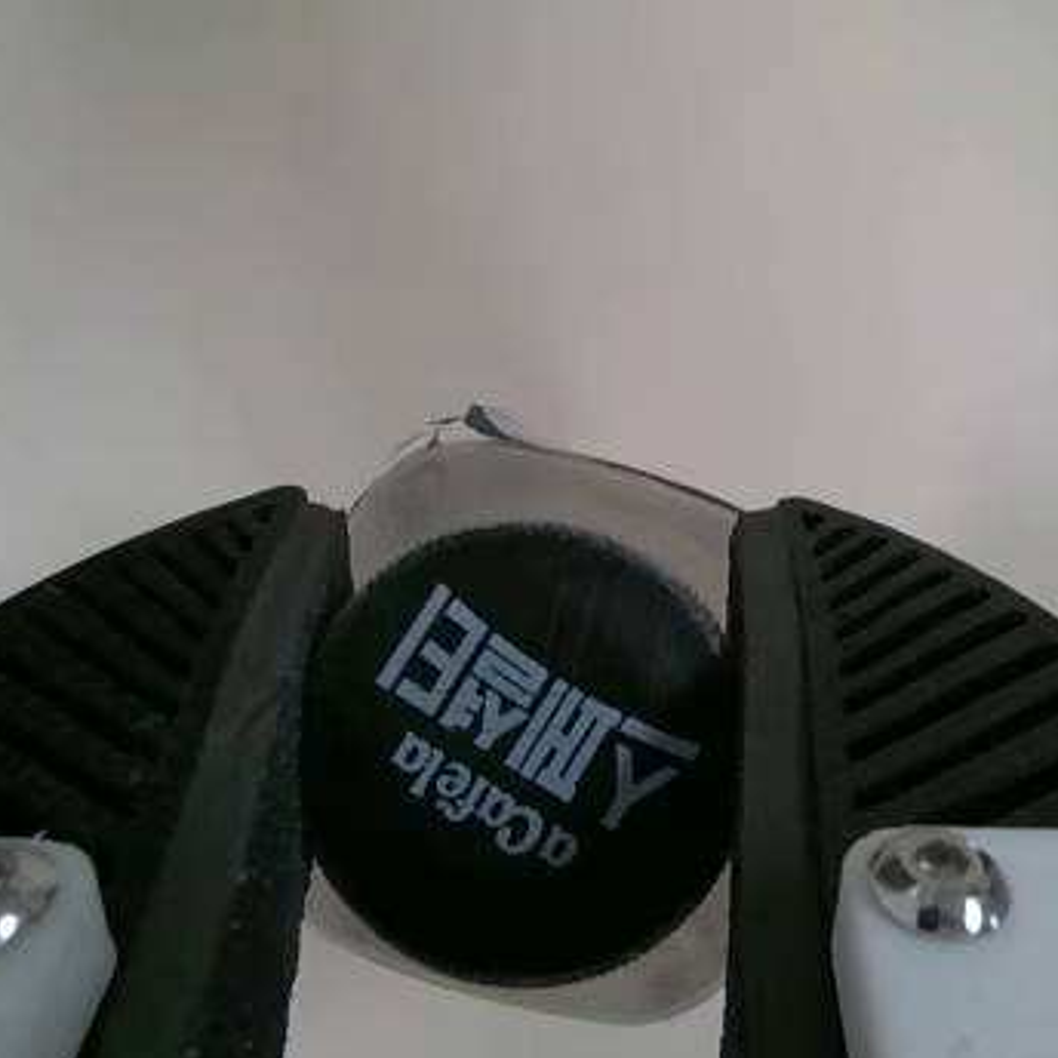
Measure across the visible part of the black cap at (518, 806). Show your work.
True size ≈ 3.9 cm
Edge pixels: (518, 527), (518, 982)
Size in pixels = 982 - 527 = 455 px
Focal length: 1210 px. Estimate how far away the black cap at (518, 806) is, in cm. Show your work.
Distance from the camera = focal length · true size / size in pixels = 1210 · 3.9 / 455 = 10.4 cm
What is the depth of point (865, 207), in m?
0.34
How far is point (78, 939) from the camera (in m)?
0.07
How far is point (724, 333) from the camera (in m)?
0.33
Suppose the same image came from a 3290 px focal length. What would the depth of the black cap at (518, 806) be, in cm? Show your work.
Distance from the camera = focal length · true size / size in pixels = 3290 · 3.9 / 455 = 28.2 cm
